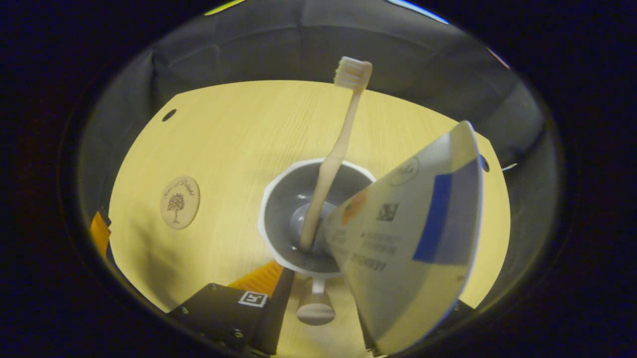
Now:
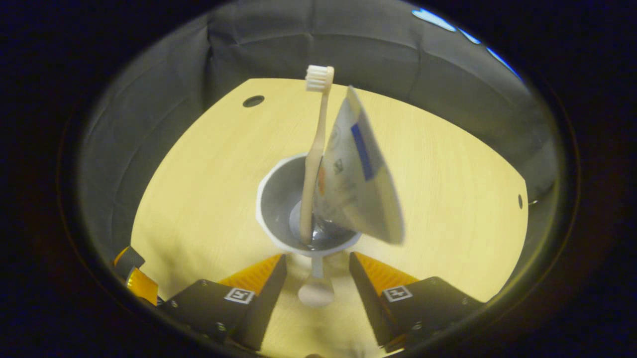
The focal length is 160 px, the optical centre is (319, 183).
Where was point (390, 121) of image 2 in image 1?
[265, 100]
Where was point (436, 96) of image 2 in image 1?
[333, 62]
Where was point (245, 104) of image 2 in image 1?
[164, 119]
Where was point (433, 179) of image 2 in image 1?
[297, 145]
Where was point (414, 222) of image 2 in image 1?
[260, 196]
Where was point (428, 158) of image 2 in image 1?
[297, 125]
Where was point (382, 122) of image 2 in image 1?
[255, 104]
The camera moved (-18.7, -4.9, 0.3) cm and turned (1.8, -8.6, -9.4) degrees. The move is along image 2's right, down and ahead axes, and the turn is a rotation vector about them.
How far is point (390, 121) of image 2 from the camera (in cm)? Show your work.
In image 1: (265, 100)
Lens distortion: too large to triangulate
Estimated depth: about 29.1 cm
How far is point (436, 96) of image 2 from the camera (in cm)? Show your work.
In image 1: (333, 62)
Lens distortion: too large to triangulate
Estimated depth: about 28.2 cm
